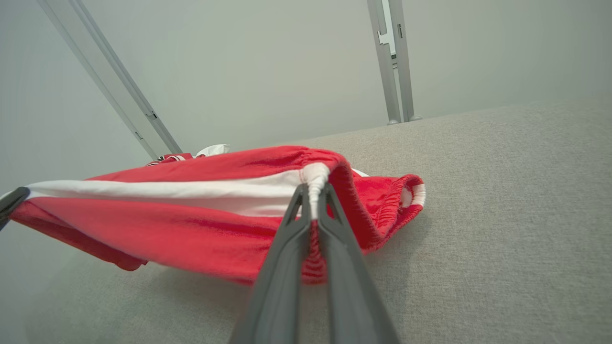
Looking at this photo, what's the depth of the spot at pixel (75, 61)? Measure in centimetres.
Around 79.5 centimetres.
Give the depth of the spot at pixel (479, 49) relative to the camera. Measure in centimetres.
Around 58.0 centimetres.
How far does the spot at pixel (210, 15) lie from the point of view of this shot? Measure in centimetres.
Around 73.2 centimetres.
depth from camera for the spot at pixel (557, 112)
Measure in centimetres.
Around 31.7 centimetres.
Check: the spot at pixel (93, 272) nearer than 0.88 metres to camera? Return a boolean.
True
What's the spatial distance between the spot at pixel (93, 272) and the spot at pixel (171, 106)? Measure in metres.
Around 0.790 metres.
